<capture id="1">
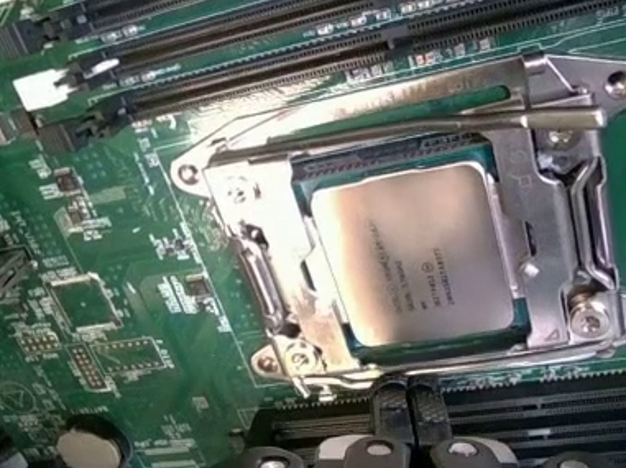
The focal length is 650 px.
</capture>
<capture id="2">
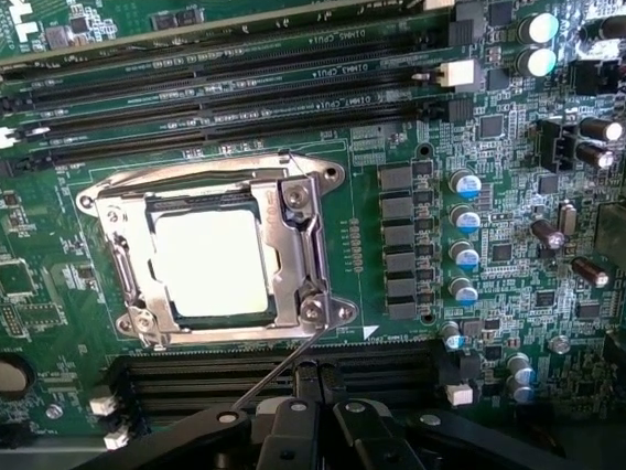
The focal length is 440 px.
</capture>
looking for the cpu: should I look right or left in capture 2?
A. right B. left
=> B
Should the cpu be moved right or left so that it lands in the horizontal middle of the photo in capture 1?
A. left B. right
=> A
